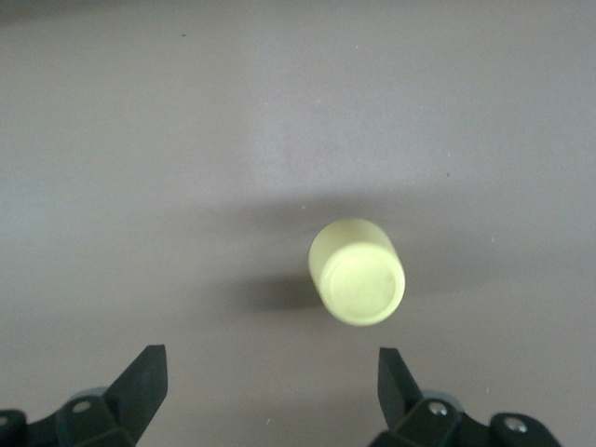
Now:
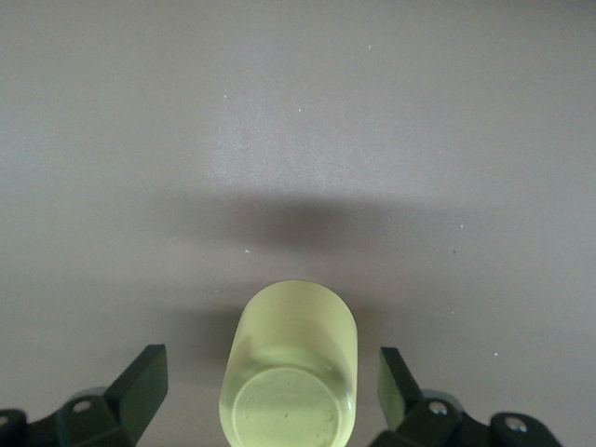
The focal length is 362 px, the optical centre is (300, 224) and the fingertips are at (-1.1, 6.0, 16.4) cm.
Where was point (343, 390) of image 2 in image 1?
[394, 260]
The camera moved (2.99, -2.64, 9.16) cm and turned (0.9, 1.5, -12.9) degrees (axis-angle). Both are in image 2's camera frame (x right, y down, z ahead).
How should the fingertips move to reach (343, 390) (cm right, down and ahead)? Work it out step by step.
In image 1: (394, 260)
Lens distortion: small
Corrected for the turn = (394, 260) rotated by (-0.9, -1.5, 12.9) degrees = (373, 284)
Parallax in y = 284 − 390 = -106 px
Pixels from centre = 284 − 224 = 60 px
Depth = (focal length × move down − pixels from centre × move ahead) / parallax = (362 × (-2.64) − 60 × 9.16) / (-106) = (-955.68 − 549.6) / (-106) = -1505.28 / (-106) = 14.2 cm
Right of the camera = (x − centre x) × depth / focal length = (343 − 300) × 14.2 / 362 = 1.7 cm
Down from the camera = (y − centre y) × depth / focal length = (390 − 224) × 14.2 / 362 = 6.5 cm
Offset = (right, down, depth) − fingertips = (1.7, 6.5, 14.2) − (-1.1, 6.0, 16.4) = (2.8, 0.5, -2.2) cm
Between the fingers? maybe
